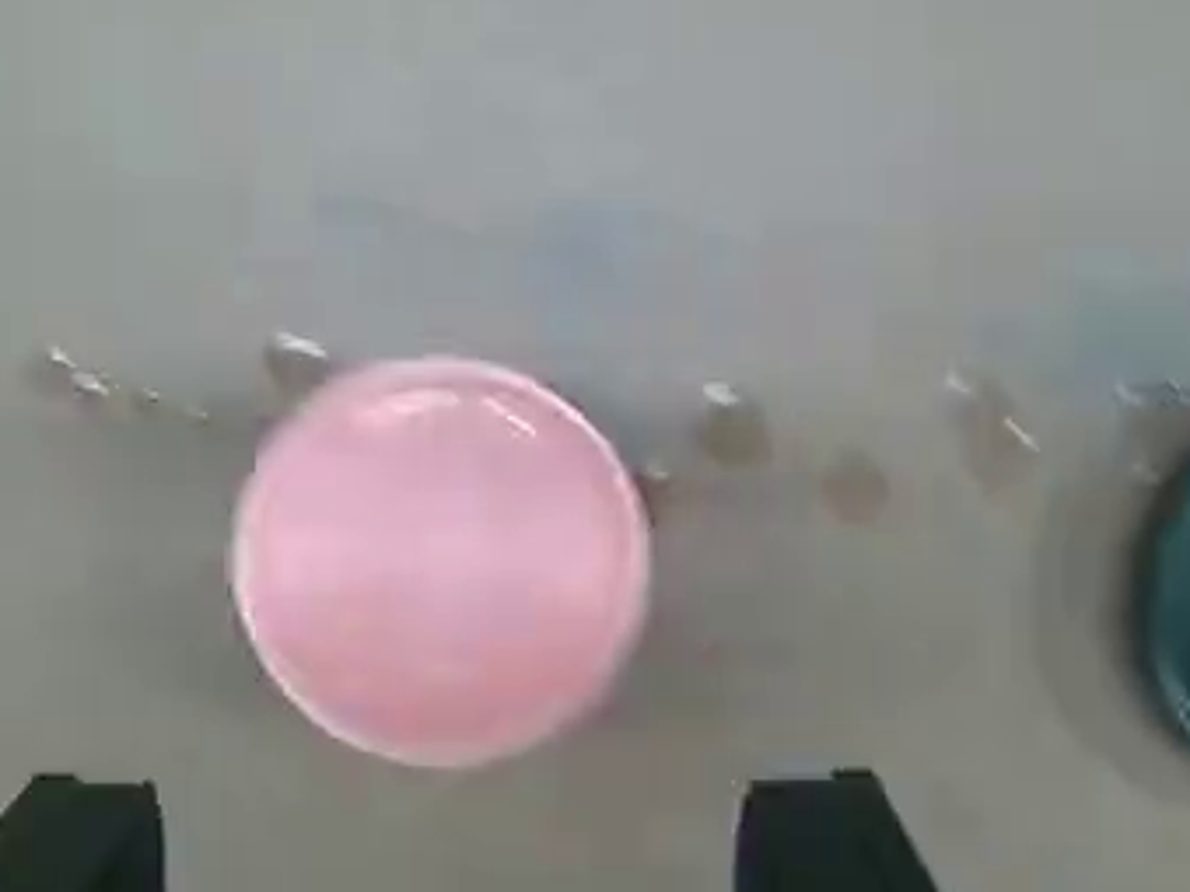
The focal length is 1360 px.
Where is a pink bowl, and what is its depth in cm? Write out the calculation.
Location: (439, 533)
Edges: (237, 536), (647, 588)
Size in the image = √((647 - 237)² + (588 - 536)²) = 413 px
Real size ≈ 13.9 cm
Depth = focal length · real size / size in the image = 1360 · 13.9 / 413 = 45.8 cm
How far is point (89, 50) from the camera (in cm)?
47.9
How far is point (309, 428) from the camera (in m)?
0.451
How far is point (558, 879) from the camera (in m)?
0.516
